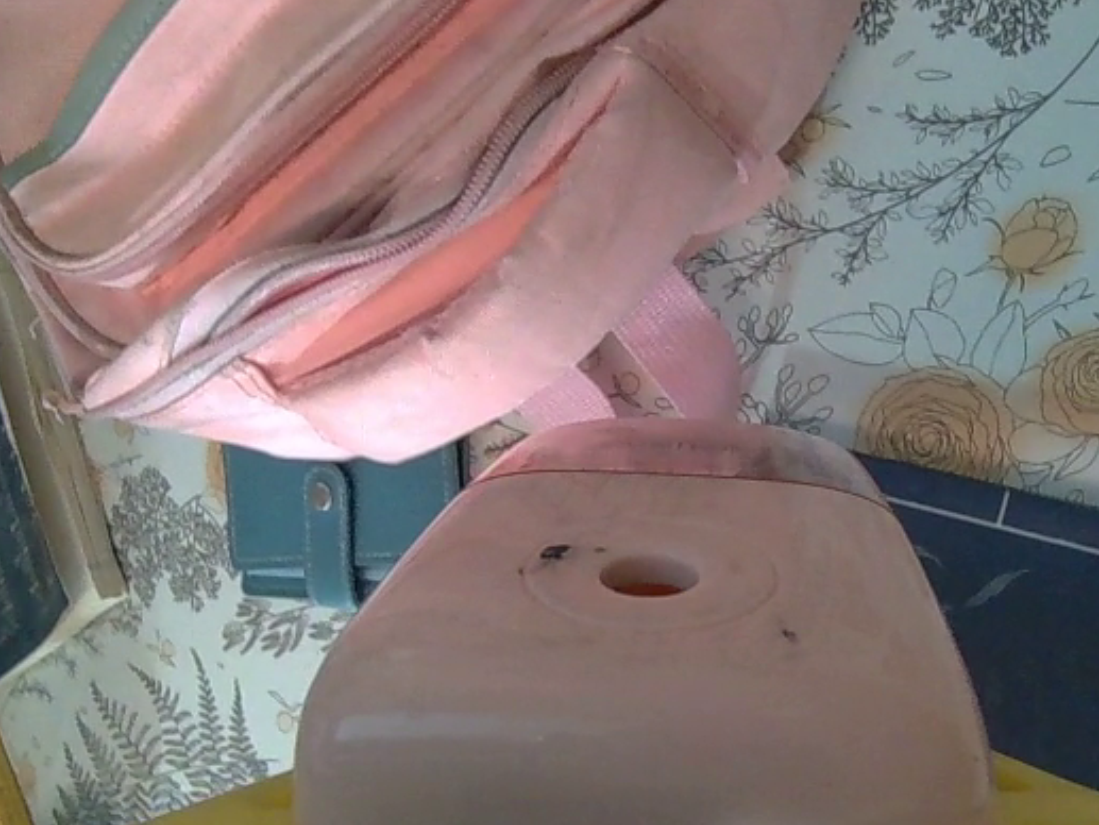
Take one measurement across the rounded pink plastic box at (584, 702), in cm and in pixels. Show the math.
True span ≈ 4.8 cm
Endpoints: (307, 702), (976, 702)
Apparent span = 976 − 307 = 669 px
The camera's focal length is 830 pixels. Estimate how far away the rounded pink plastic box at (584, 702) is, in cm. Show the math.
Distance = focal length × true span ÷ apparent span = 830 × 4.8 ÷ 669 = 6.0 cm
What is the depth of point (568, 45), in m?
0.189
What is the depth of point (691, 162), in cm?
19.4
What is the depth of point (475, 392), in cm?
21.2
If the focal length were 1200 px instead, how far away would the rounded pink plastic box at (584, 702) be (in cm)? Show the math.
Distance = focal length × true span ÷ apparent span = 1200 × 4.8 ÷ 669 = 8.6 cm
